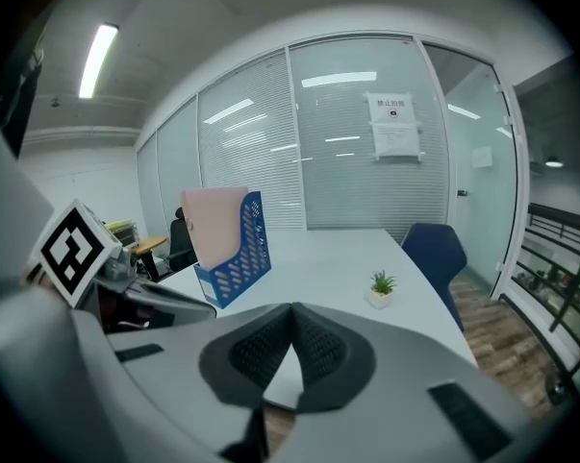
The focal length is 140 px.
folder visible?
yes

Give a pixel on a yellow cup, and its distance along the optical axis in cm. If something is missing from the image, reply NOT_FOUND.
NOT_FOUND

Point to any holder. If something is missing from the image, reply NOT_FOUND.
(239, 258)

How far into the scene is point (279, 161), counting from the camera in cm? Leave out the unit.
106.0

